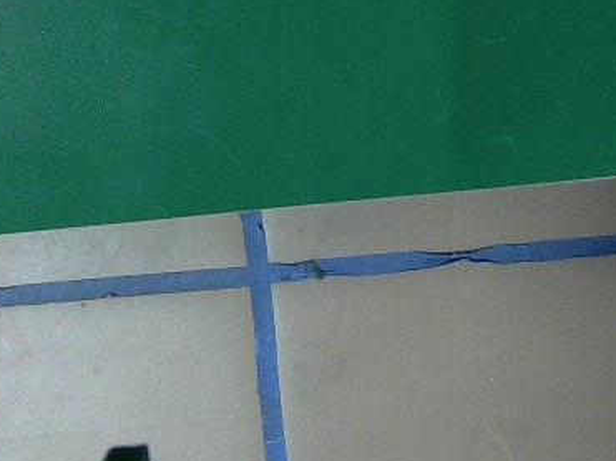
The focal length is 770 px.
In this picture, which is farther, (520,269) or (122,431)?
(122,431)

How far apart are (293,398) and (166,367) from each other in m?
0.062

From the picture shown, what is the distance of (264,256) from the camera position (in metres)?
0.358

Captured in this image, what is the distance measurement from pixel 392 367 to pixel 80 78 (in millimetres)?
198

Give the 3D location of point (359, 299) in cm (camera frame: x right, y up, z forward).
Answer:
(2.4, -3.2, 36.3)

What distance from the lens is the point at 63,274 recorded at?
1.189 feet

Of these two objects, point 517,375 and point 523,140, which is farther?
point 517,375

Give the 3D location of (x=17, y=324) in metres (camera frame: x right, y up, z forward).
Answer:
(-0.137, -0.044, 0.369)

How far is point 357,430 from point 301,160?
0.540ft

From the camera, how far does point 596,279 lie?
1.173 feet

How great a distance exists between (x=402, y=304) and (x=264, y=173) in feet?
0.394

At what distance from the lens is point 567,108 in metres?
0.267

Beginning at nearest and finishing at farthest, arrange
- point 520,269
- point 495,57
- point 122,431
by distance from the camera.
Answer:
1. point 495,57
2. point 520,269
3. point 122,431

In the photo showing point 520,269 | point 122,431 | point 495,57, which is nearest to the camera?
point 495,57

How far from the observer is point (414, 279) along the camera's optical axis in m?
0.360

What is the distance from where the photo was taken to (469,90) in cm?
26.7

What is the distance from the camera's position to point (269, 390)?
376mm

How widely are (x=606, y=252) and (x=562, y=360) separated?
57 millimetres

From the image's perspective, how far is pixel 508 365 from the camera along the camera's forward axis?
370 mm

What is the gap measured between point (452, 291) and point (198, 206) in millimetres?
140

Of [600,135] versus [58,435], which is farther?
[58,435]

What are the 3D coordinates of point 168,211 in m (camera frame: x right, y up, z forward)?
(-0.050, 0.007, 0.278)

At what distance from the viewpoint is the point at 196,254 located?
359 millimetres
